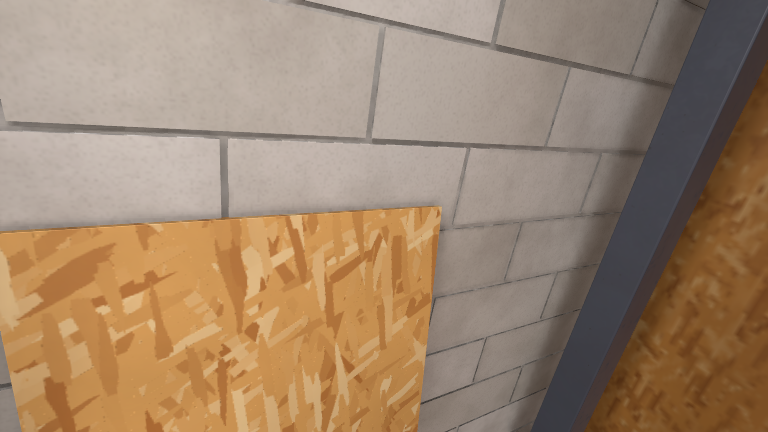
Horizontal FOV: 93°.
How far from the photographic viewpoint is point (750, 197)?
115.0 centimetres

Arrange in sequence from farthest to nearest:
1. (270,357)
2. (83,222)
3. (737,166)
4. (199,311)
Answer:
(737,166), (270,357), (199,311), (83,222)

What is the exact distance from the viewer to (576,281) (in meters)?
1.29

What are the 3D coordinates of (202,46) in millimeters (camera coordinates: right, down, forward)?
(-252, -235, 509)

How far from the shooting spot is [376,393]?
868mm

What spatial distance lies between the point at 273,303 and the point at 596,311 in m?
0.99

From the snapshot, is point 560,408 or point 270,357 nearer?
point 270,357

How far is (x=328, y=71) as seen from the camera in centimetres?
60.2

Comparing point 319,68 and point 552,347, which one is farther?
point 552,347

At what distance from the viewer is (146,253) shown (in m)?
0.56

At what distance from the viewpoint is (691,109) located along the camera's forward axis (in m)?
0.90

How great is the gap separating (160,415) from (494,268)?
82.7cm

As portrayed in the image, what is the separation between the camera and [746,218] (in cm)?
116.1

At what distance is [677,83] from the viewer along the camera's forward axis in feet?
3.03

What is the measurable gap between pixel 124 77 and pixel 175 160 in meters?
0.12

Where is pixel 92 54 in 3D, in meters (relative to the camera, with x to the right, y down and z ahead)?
(-0.365, -0.202, 0.459)

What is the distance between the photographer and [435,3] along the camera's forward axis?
64.2 cm

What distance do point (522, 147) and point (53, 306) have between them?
0.94 m

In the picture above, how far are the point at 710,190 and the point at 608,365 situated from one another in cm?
68.5

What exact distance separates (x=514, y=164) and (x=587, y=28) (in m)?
0.34

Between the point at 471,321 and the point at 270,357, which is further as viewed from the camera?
the point at 471,321

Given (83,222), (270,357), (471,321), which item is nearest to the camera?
(83,222)

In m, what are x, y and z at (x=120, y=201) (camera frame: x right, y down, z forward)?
(-0.385, -0.021, 0.534)
